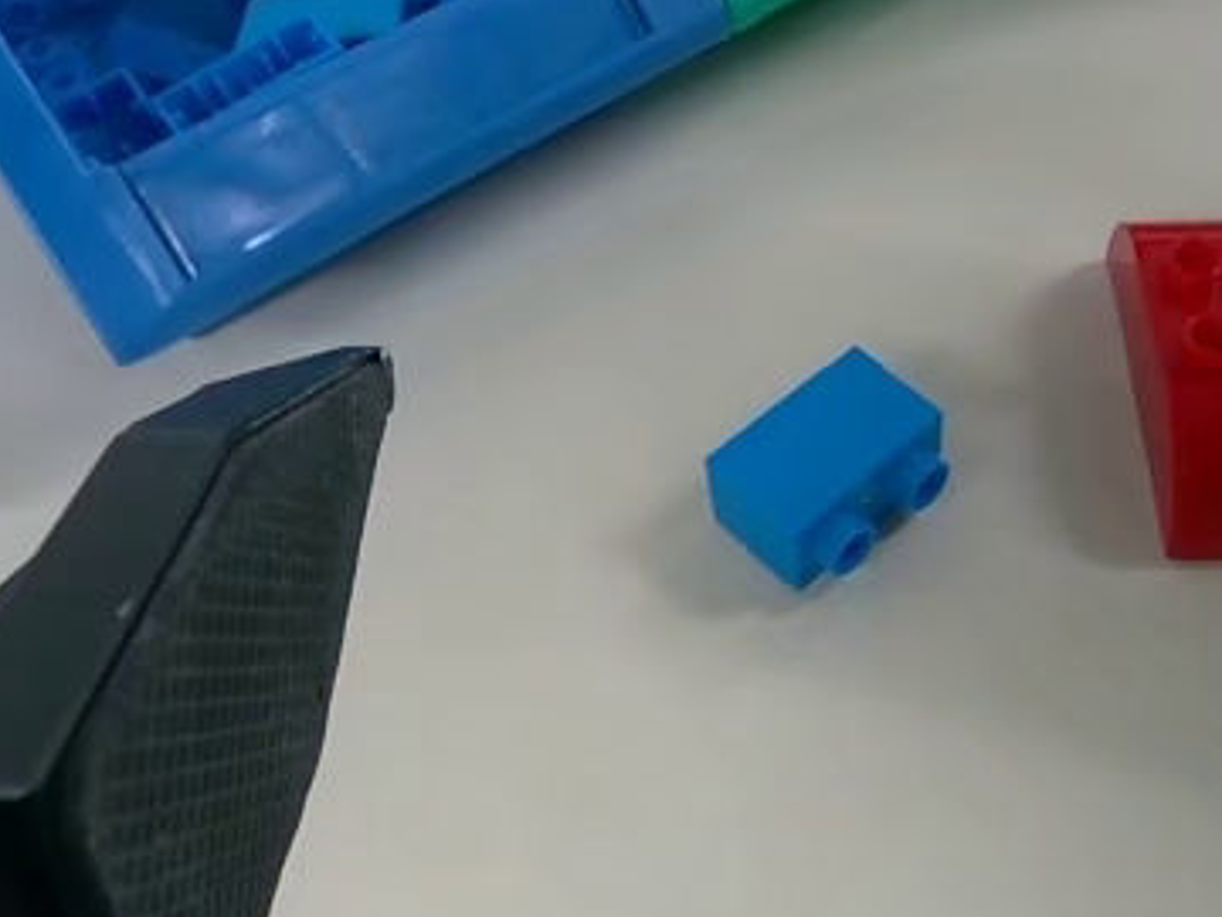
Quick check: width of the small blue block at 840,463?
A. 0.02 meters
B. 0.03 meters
B
